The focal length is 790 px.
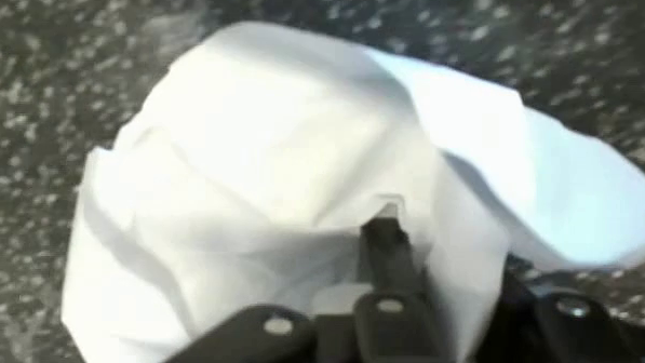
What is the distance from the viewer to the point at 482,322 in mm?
137

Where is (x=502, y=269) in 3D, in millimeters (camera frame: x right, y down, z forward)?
(32, 16, 145)

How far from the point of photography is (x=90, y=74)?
0.518 feet

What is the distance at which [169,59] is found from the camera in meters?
0.155

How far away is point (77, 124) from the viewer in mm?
164

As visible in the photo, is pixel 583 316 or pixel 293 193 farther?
pixel 293 193

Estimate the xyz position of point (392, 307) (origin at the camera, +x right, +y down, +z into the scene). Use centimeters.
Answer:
(1.1, 2.0, 12.8)

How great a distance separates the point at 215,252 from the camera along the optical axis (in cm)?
16.1

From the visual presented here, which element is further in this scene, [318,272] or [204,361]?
[318,272]

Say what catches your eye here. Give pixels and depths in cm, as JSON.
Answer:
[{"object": "crumpled tissue", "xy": [274, 157], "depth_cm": 15.3}]

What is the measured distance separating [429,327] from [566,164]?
0.047 metres

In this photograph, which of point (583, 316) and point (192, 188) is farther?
point (192, 188)

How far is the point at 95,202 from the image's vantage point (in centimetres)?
16.5

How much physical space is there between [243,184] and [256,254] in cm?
1.5

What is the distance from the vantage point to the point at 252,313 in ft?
0.399

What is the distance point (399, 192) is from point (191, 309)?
49mm

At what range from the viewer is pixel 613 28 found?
14.5 centimetres
